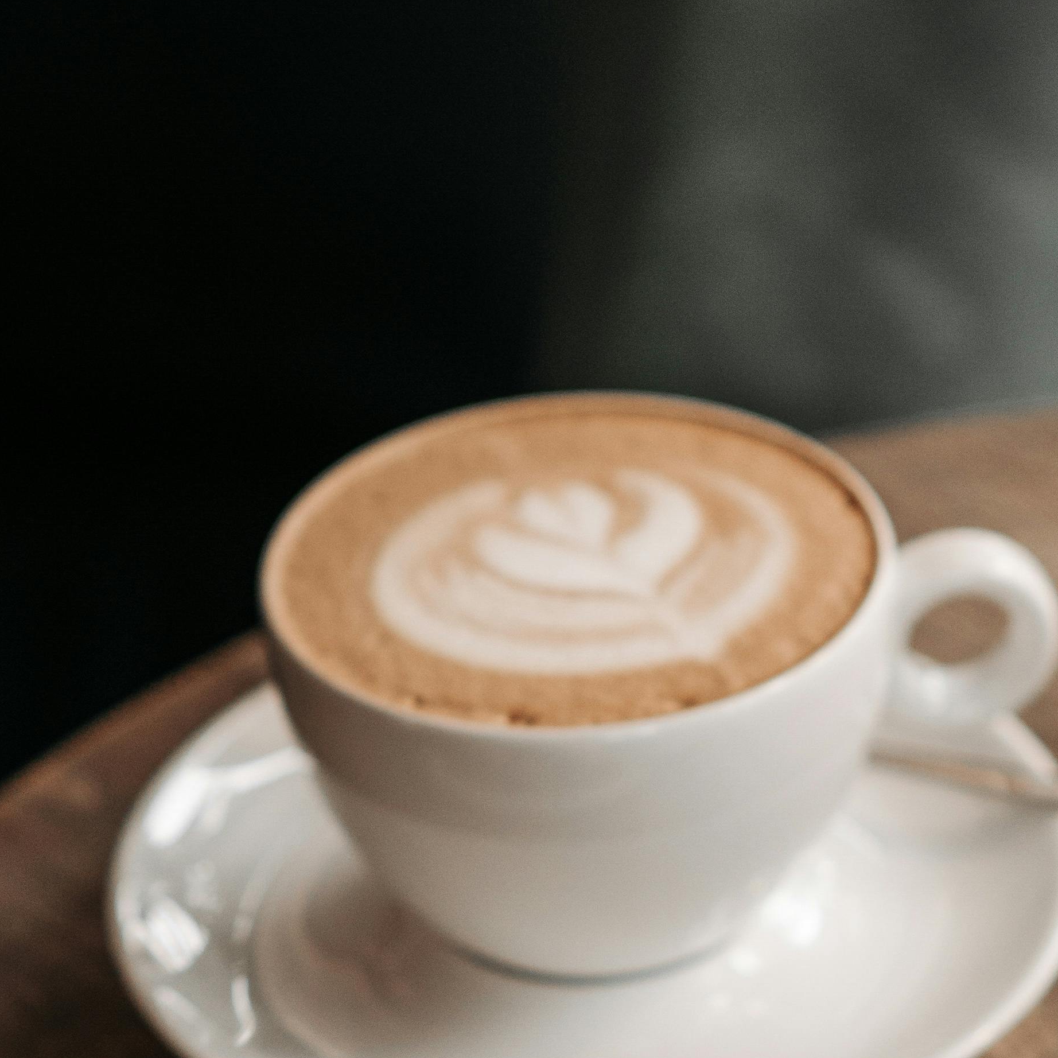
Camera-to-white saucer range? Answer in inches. About 24.5 in
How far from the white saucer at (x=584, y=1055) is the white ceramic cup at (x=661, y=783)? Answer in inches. About 2.3 in
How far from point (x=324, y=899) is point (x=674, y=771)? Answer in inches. About 3.8 in
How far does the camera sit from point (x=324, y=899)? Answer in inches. About 25.8 in
